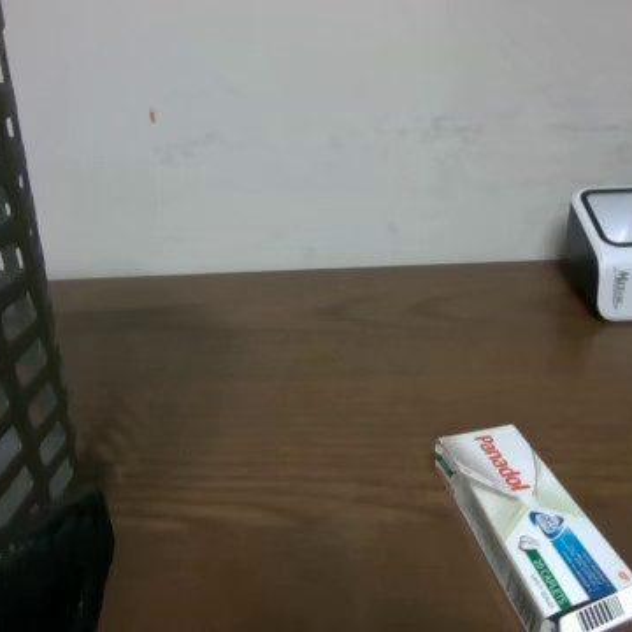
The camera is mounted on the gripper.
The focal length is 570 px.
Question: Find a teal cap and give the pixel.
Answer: teal cap not found

Question: How far away from the fingertips is the box at <536, 525> (cm)?
Answer: around 21.1 cm

